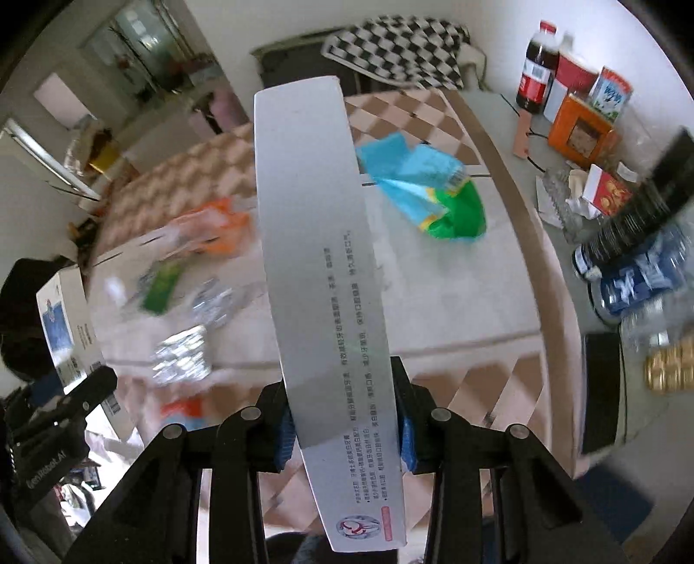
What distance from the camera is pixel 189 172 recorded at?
0.378 m

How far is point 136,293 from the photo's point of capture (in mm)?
318

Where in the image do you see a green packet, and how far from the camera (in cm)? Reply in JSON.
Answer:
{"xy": [163, 289], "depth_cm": 30.6}

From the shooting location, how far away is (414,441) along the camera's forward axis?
6.8cm

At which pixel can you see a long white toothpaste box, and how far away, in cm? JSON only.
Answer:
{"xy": [323, 269], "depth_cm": 8.4}

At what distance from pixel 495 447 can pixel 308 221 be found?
0.092m

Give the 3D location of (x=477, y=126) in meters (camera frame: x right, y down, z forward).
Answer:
(0.191, -0.252, 0.300)

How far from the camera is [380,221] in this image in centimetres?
27.5

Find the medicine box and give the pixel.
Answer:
(65,321)

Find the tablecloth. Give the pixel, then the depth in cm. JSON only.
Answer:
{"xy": [456, 304], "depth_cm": 23.5}

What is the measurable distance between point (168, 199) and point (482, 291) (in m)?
0.494

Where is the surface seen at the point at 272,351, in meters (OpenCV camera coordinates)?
(-0.074, 0.053, 0.252)

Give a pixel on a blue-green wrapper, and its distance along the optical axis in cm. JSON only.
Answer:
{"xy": [434, 191], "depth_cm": 23.6}

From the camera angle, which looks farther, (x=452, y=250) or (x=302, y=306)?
(x=452, y=250)

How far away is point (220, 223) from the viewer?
12.59 inches

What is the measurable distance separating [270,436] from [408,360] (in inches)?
6.96

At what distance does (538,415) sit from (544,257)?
164 millimetres

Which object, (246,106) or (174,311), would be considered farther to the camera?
(246,106)

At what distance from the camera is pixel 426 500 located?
0.185m

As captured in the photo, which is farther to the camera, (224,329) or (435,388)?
(224,329)

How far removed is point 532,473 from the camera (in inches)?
1.82

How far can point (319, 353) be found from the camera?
0.276ft

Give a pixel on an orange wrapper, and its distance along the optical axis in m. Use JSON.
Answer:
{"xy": [213, 221], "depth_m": 0.323}
